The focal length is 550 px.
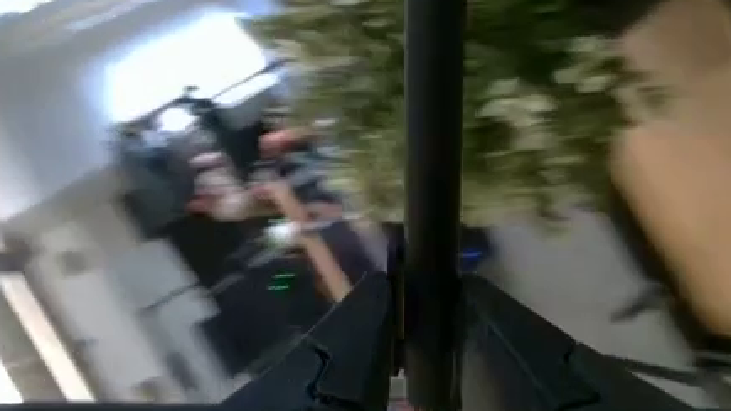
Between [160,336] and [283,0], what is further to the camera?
[160,336]

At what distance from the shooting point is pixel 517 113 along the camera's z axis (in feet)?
0.63

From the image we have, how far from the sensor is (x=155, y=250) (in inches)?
140.56

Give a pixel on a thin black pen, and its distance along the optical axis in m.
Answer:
(435,147), 0.088 m

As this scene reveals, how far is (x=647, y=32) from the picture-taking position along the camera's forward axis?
1.057 feet

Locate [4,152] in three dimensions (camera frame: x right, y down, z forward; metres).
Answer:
(-2.333, -0.343, 3.522)

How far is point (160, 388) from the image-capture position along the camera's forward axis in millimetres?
3599

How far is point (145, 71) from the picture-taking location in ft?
11.72

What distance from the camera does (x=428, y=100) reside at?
86mm

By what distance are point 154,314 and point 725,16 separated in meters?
3.73

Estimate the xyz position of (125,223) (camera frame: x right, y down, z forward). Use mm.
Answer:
(-1564, 114, 3565)

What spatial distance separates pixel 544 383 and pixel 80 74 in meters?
4.06

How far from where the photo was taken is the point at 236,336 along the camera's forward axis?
3619 mm

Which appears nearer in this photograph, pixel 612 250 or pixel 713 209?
pixel 713 209

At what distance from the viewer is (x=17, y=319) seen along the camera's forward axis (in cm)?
352.8

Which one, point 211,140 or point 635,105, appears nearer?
point 635,105

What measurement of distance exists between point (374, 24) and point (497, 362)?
0.517ft

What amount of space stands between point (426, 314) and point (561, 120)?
0.14 metres
